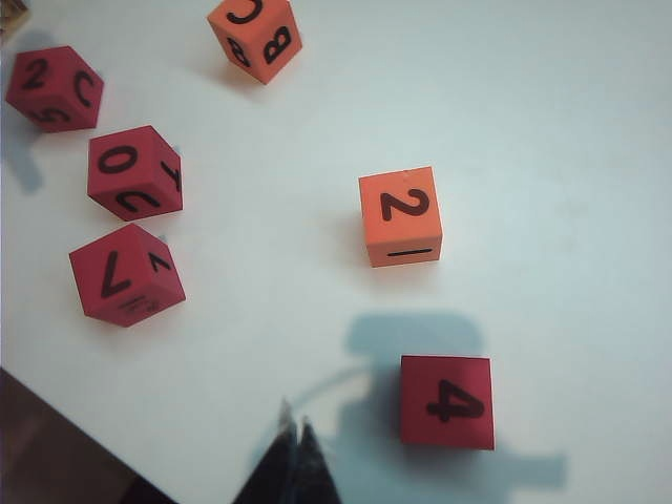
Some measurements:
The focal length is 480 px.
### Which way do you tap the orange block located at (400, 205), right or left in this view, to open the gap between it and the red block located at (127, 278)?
right

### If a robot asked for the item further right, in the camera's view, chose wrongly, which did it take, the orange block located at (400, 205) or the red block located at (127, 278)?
the red block

